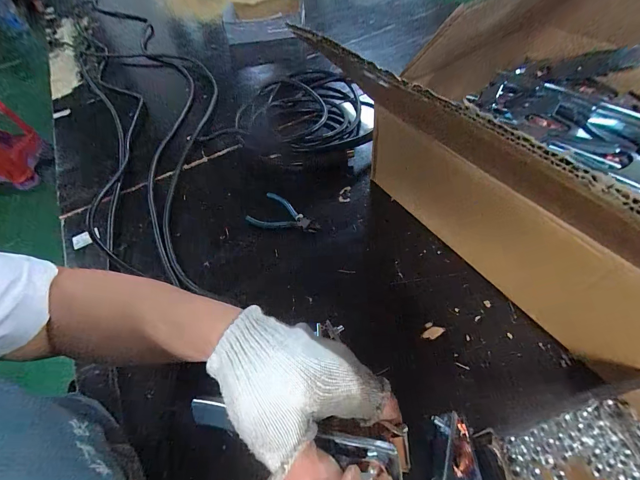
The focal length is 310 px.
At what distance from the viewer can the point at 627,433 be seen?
11.82 inches

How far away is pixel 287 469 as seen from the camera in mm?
165

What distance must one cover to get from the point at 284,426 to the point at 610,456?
0.336m

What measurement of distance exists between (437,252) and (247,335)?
1.083 ft

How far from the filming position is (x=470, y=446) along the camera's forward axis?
299mm

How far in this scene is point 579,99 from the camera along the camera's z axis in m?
0.461

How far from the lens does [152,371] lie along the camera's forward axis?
377 millimetres

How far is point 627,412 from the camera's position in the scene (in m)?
0.309

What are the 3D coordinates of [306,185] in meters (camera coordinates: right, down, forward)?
(-0.026, -0.108, 0.610)

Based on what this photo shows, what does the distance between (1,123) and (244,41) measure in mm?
1797

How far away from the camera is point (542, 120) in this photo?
0.462m

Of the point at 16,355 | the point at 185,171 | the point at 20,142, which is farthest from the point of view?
the point at 20,142

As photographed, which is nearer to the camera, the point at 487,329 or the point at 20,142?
the point at 487,329

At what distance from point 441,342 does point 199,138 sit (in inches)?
23.80

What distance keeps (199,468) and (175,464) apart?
0.091 ft

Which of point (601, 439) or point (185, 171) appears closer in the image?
point (601, 439)

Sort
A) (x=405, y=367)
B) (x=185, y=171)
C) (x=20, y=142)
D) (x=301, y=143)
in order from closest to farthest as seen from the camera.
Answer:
(x=405, y=367)
(x=301, y=143)
(x=185, y=171)
(x=20, y=142)

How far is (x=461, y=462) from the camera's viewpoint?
288 mm

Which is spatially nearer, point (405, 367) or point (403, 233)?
point (405, 367)

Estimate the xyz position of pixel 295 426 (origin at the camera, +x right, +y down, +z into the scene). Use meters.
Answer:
(-0.014, 0.108, 0.177)

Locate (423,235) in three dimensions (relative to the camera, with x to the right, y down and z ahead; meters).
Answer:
(0.159, -0.007, 0.469)

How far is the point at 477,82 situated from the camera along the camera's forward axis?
584 millimetres

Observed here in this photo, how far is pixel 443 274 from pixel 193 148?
55.3 cm
